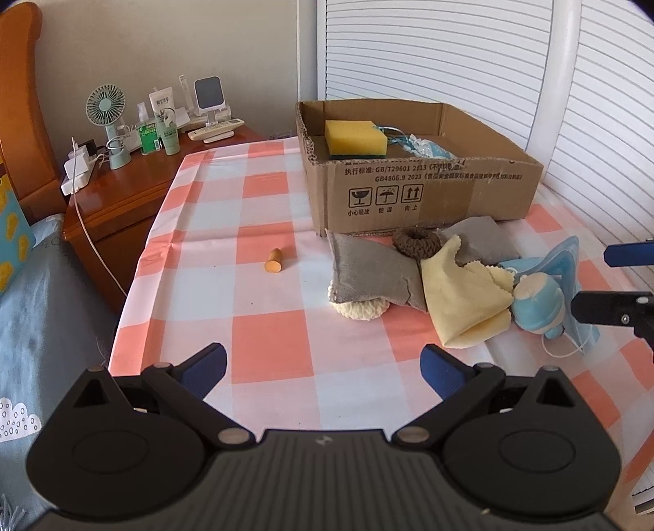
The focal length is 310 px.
Of the two, pixel (467,350) and pixel (408,97), the farther is pixel (408,97).
Measured from the camera, pixel (474,345) is 188 millimeters away.
Pixel (267,32) and pixel (310,177) are 829 millimeters apart.
The depth gap between pixel (200,335) and the farther pixel (267,32) is 510 millimeters.
Pixel (103,179) is at a depth of 530 millimeters.
Between pixel (200,335) and pixel (103,179), the distance is 574 millimeters.
